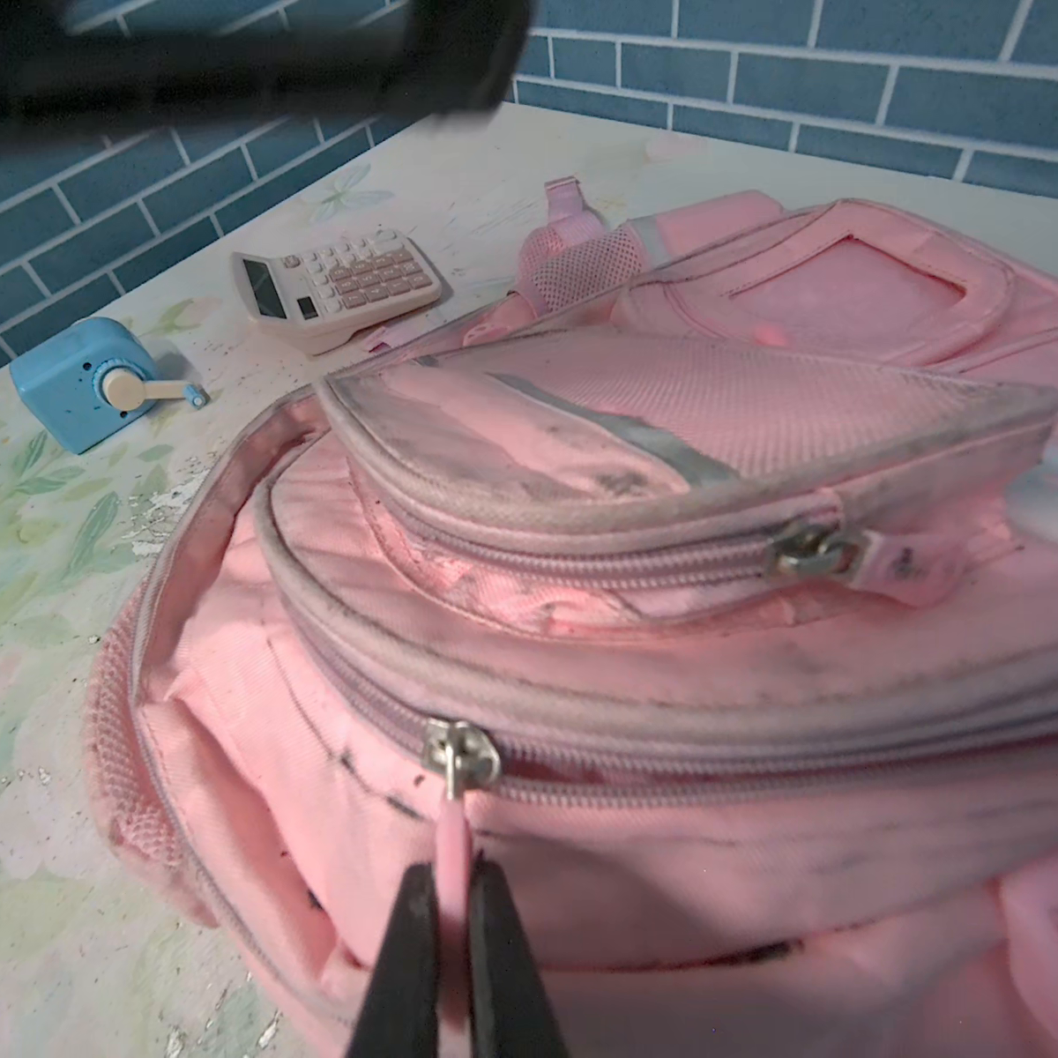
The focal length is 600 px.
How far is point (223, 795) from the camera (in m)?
0.145
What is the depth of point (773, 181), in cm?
44.8
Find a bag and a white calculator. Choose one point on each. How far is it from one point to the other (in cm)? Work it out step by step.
Bag: pixel (769, 563), depth ≈ 9.9 cm
White calculator: pixel (316, 295), depth ≈ 45.0 cm
Difference in the image plane ≈ 23.7 cm
Depth difference = 45.0 - 9.9 = 35.1 cm
Total distance = √(difference in the image plane² + depth difference²) = √(23.7² + 35.1²) = 42.4 cm
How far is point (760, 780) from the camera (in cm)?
9.3
